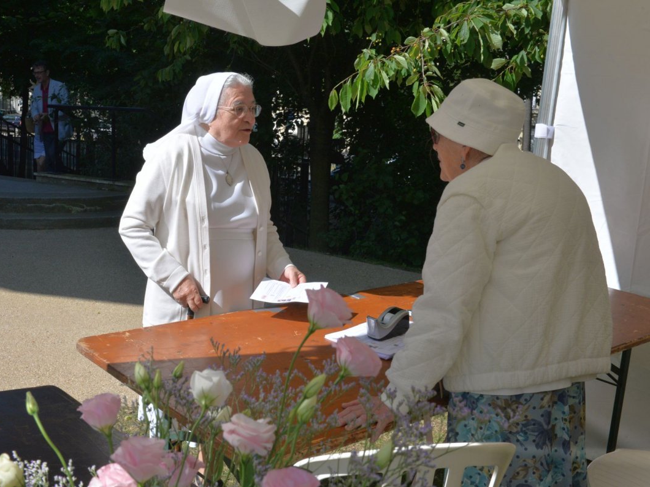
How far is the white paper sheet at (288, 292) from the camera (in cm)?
296.3
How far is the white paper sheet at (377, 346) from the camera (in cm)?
264.3
